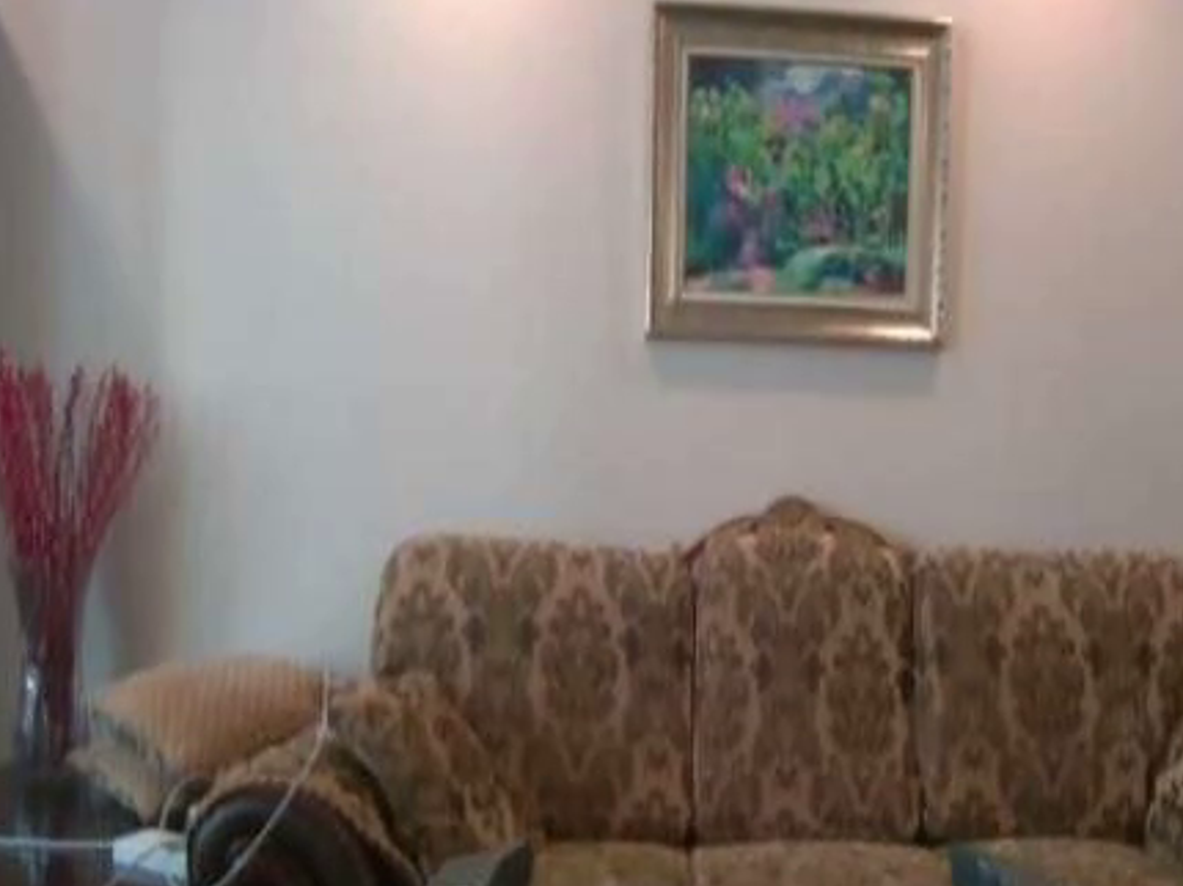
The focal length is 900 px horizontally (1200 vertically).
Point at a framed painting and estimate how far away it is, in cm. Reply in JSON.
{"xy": [799, 169], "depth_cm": 234.6}
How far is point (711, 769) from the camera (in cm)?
202.3
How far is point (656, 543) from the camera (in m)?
2.35
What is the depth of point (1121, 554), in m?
2.17
